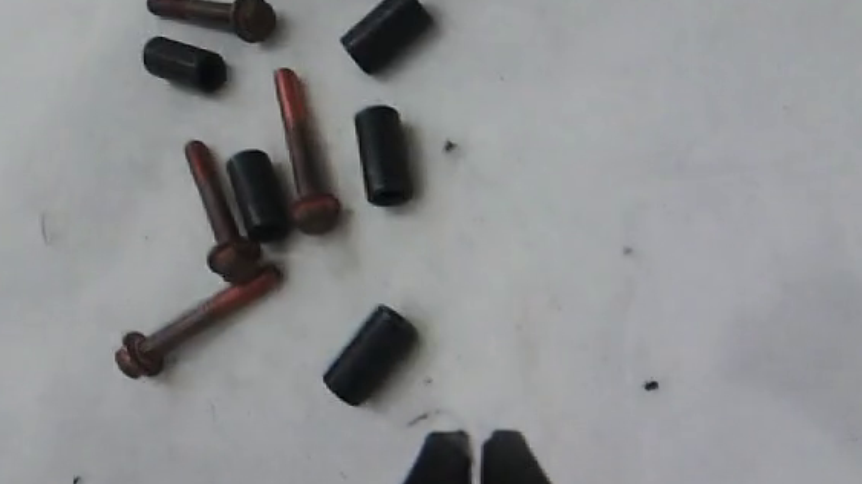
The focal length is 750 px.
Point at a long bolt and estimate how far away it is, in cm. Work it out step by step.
Pixel: (143, 353)
Endpoints: (118, 365), (273, 290)
Size in the image = √((273 - 118)² + (365 - 290)²) = 172 px
Actual size ≈ 6.9 cm
Distance = focal length · actual size / size in the image = 750 · 6.9 / 172 = 30.1 cm
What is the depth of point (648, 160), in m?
0.262
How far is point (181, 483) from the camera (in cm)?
29.9
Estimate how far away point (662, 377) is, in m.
0.244
